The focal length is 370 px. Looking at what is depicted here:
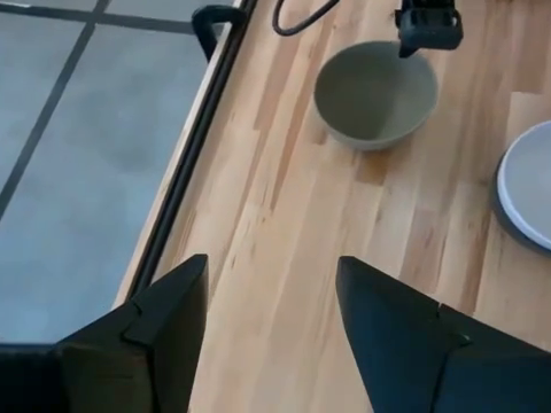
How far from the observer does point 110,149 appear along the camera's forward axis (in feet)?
5.451

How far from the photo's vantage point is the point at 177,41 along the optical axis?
179.7cm

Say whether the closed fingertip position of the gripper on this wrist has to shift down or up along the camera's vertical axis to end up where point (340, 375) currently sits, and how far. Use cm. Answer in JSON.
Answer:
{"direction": "down", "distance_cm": 18.3}

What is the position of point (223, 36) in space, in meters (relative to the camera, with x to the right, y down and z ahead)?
(-0.090, -0.290, 0.627)

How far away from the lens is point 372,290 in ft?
0.280

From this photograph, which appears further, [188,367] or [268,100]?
[268,100]

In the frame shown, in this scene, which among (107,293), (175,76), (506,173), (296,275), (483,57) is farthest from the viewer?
(175,76)

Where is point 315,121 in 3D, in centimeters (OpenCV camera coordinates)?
(5.8, -12.8, 56.4)

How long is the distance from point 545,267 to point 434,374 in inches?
19.18

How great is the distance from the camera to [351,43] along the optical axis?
1.961 ft

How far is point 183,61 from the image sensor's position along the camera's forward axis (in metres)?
1.753

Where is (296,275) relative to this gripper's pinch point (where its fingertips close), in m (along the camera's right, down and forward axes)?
(0.026, 0.072, 0.385)

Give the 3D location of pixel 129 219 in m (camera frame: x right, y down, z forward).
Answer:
(-0.625, 0.056, 1.538)

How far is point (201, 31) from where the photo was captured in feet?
2.115

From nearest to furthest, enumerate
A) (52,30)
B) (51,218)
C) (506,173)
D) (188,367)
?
(188,367)
(506,173)
(51,218)
(52,30)

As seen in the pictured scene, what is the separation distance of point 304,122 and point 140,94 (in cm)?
141.4

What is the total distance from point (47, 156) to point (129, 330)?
1.982 metres

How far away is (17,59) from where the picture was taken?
1.939 m

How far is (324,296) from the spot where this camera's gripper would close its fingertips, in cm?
38.9

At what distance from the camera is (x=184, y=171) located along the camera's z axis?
1.836ft

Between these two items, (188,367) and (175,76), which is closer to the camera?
(188,367)

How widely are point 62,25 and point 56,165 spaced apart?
0.869 metres

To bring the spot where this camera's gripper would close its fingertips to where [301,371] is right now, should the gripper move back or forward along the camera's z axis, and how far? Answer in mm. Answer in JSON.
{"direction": "forward", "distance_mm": 348}

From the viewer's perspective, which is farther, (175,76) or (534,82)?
(175,76)

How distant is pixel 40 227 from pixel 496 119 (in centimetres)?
174.0

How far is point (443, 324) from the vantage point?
0.228 feet

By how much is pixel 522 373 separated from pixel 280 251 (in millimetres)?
462
